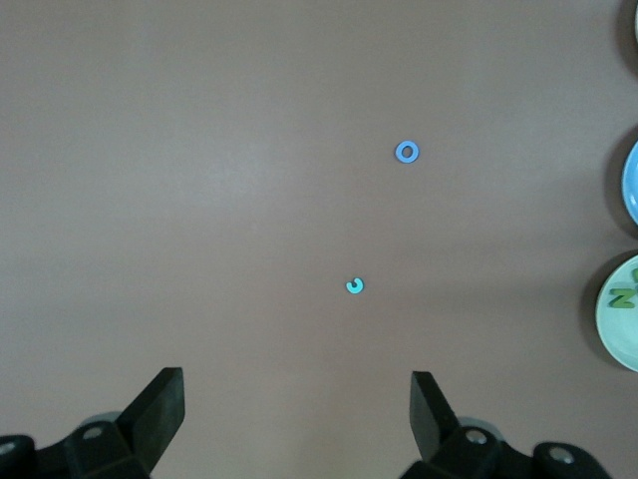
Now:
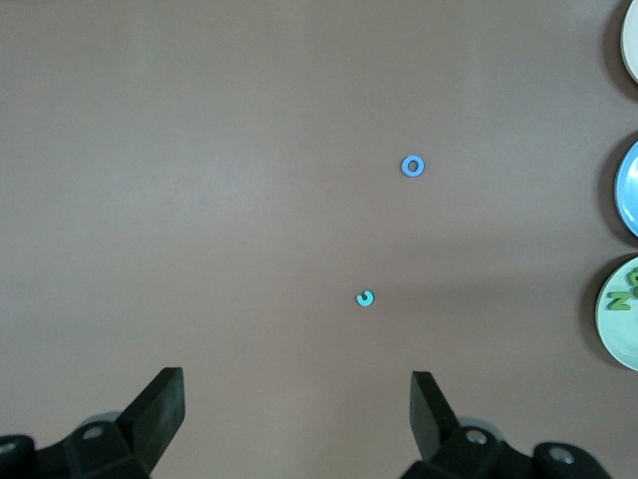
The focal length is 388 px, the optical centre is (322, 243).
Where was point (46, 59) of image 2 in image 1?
[48, 41]
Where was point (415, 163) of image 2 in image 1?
[409, 148]
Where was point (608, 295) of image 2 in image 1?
[611, 292]
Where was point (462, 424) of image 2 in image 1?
on the gripper
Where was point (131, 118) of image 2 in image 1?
[127, 100]
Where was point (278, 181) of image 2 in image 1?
[270, 165]
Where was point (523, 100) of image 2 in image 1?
[526, 84]
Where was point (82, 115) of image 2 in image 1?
[81, 96]
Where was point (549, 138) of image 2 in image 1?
[553, 125]
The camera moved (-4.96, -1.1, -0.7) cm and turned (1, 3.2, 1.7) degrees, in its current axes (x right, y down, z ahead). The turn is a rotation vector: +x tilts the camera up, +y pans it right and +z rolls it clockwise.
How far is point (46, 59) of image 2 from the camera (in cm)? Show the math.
In image 1: (48, 41)
Lens distortion: small
With the camera's turn undone = (48, 41) rotated by (-1, -3.2, -1.7) degrees = (11, 50)
Disparity in x = 11 - 46 = -35 px
Pixels from centre = 11 - 322 = -311 px
Depth = (focal length · move right - pixels from centre · move ahead) / disparity = (388 · (-4.96) - (-311) · (-0.7)) / (-35) = (-1924.48 - 217.7) / (-35) = -2142.18 / (-35) = 61.2 cm
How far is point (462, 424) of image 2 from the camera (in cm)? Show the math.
In image 1: it moves with the camera, so can't triangulate
Depth by eye ≈ 11.4 cm
